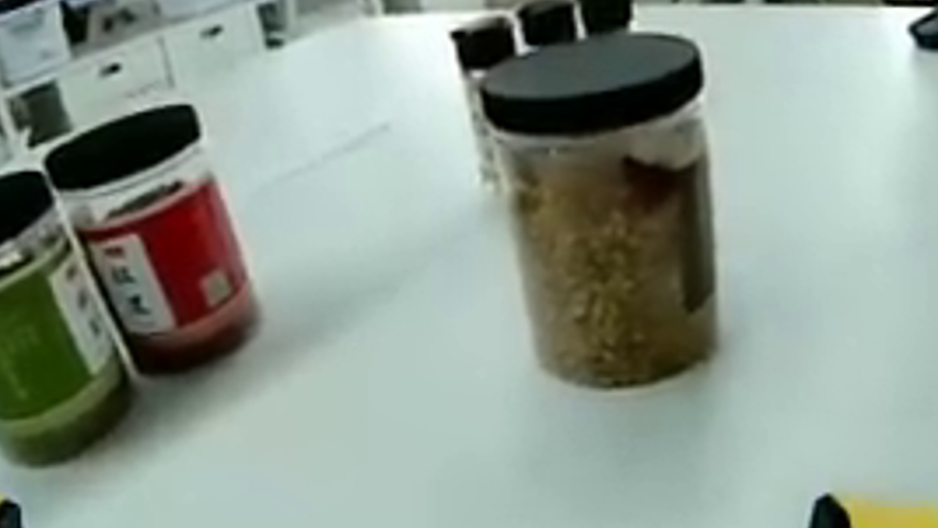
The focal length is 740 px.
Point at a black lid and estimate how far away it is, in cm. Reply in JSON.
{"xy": [610, 82], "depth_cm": 24.3}
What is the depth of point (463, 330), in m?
0.344
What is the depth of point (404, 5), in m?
3.205
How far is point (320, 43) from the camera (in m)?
1.276
